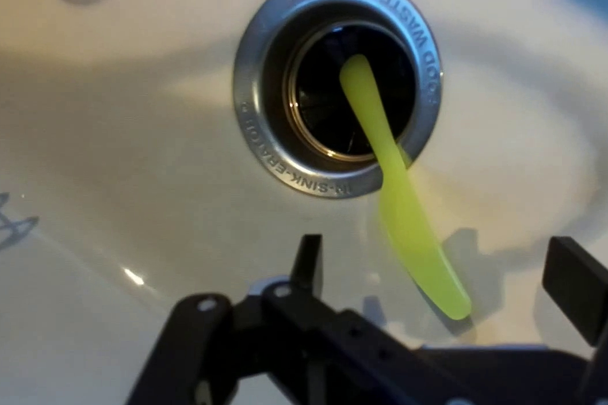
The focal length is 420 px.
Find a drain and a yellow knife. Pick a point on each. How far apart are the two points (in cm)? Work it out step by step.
Drain: pixel (252, 98), depth ≈ 23.2 cm
Yellow knife: pixel (413, 236), depth ≈ 19.8 cm
Difference across the image ≈ 11.2 cm
Depth difference = 23.2 - 19.8 = 3.4 cm
Total distance = sqrt(difference across the image^2 + depth difference^2) = sqrt(11.2^2 + 3.4^2) = 11.7 cm
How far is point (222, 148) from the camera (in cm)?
24.2
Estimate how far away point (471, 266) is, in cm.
22.1
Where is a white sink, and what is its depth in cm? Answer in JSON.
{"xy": [155, 190], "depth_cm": 25.5}
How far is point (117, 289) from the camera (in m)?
0.255
